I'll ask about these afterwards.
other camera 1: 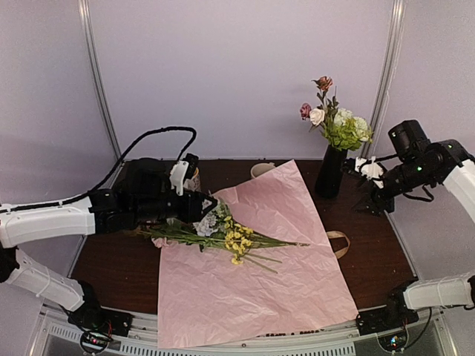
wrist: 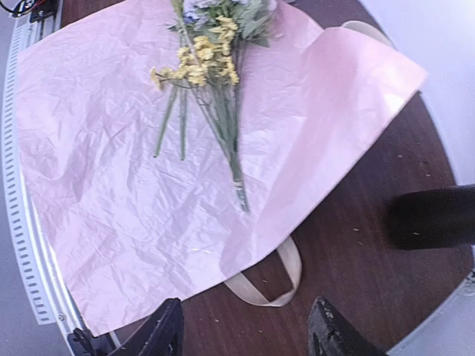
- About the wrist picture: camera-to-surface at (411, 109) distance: 0.437 m
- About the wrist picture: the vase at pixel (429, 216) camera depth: 0.275 m
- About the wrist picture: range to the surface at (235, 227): 0.325 m
